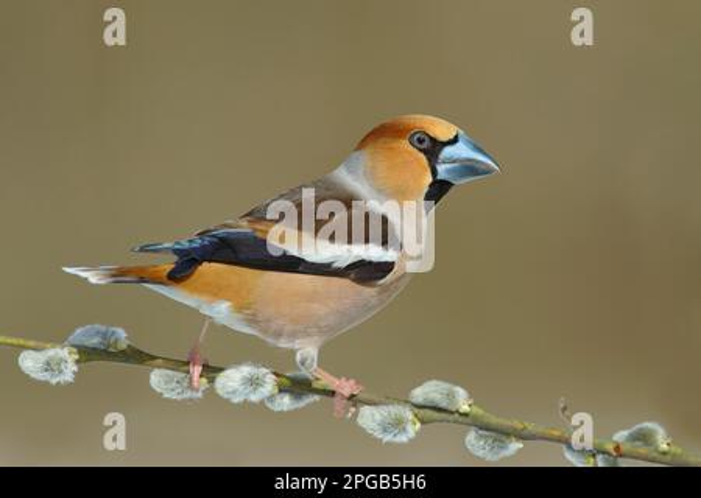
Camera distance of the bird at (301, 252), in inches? roughly 19.3 inches
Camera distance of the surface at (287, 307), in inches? roughly 19.1 inches
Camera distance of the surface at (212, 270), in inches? roughly 18.7 inches
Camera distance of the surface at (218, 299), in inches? roughly 18.8 inches
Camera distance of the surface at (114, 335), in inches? roughly 16.6 inches
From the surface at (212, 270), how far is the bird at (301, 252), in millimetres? roughly 36 millimetres
